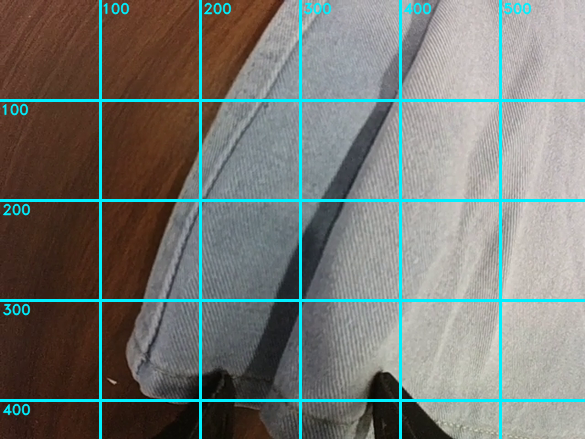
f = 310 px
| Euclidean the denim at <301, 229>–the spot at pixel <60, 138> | 11cm |
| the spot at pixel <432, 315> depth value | 11cm |
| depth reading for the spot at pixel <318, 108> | 10cm |
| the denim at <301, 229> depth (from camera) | 11cm |
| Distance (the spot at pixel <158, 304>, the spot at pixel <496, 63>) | 17cm |
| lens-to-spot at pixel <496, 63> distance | 11cm |
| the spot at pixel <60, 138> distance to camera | 10cm |
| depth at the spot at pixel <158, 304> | 9cm |
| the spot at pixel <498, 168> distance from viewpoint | 11cm |
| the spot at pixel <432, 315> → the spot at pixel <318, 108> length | 9cm |
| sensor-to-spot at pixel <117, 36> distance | 10cm |
